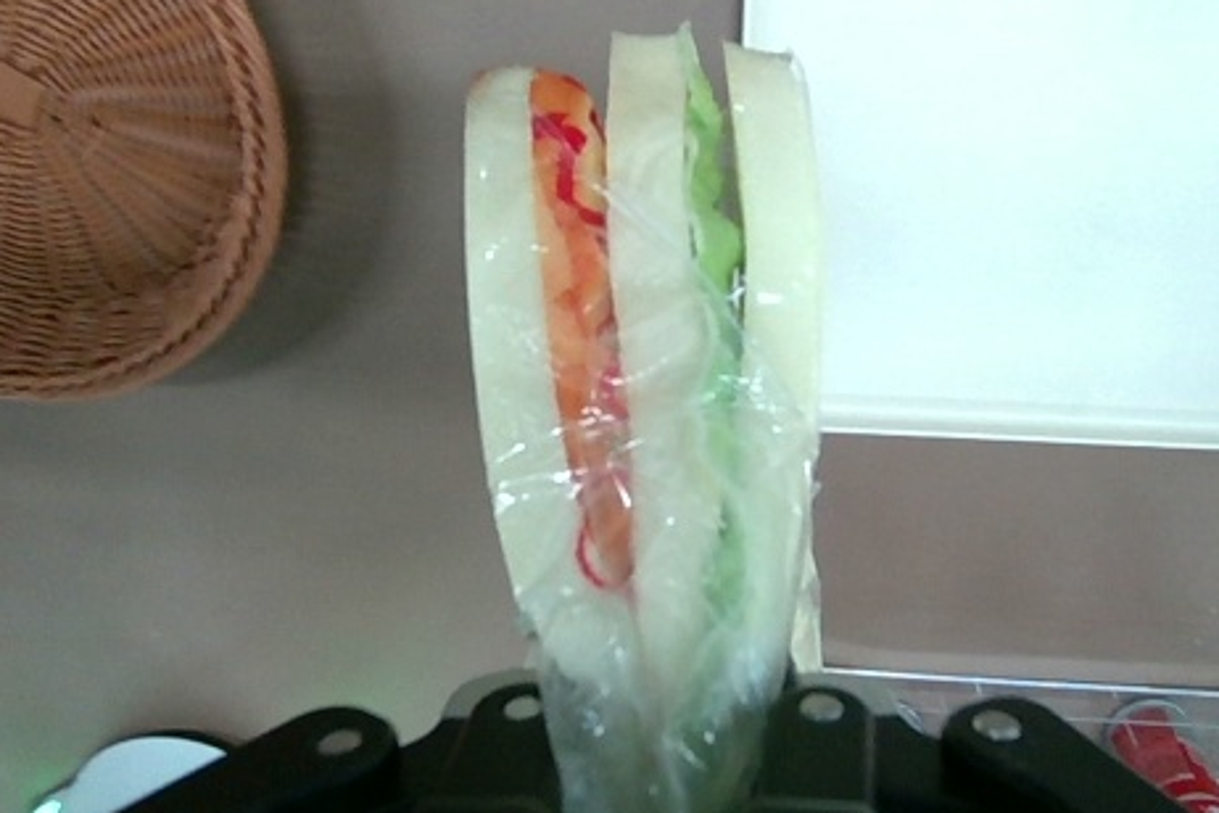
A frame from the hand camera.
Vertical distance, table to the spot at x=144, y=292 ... 0.017 meters
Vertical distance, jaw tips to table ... 0.373 meters
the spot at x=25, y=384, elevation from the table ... 0.050 meters
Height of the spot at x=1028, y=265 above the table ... 0.000 meters
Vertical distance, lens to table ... 0.507 meters
